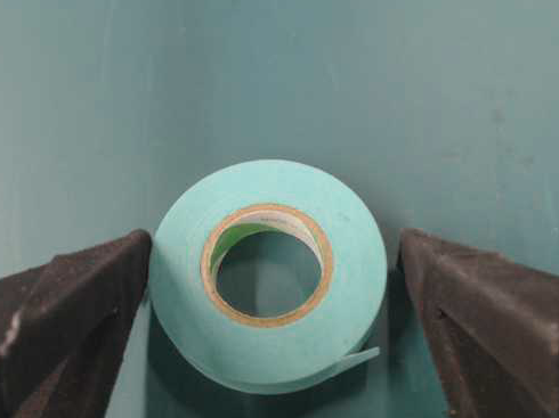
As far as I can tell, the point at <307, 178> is 17 cm from the camera.
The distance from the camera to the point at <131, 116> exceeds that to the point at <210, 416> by 4 cm.
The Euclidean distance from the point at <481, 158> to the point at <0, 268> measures 12 cm.
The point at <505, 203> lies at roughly 18 cm from the camera.
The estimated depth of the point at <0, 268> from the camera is 18 cm.
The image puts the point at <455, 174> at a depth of 18 cm.
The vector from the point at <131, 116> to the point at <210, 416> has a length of 8 cm.
